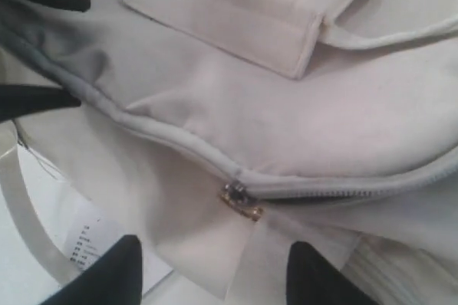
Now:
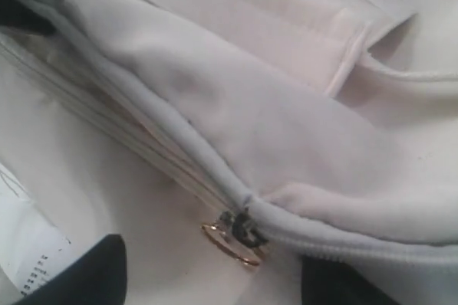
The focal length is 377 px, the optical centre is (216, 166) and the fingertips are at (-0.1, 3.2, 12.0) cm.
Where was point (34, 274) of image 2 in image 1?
[79, 243]
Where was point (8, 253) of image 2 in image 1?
[56, 227]
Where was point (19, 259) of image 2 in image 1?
[65, 231]
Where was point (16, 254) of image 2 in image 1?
[62, 227]
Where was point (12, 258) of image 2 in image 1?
[59, 231]
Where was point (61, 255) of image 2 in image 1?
[100, 224]
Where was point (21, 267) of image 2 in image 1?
[68, 237]
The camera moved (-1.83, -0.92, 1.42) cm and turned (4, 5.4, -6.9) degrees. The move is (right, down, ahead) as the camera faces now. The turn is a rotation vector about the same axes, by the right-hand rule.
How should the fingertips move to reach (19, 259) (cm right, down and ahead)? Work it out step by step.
In image 1: (65, 231)
Lens distortion: small, but the point shifts too little to triangulate reliably
Depth ≈ 26.6 cm
Right of the camera ≈ -13.7 cm
Down from the camera ≈ 6.5 cm
From the fingertips = (right, down, depth) − fingertips = (-13.7, 6.5, 26.6) − (-0.1, 3.2, 12.0) = (-13.6, 3.3, 14.6) cm
Would closing now pinch that exact spot? no
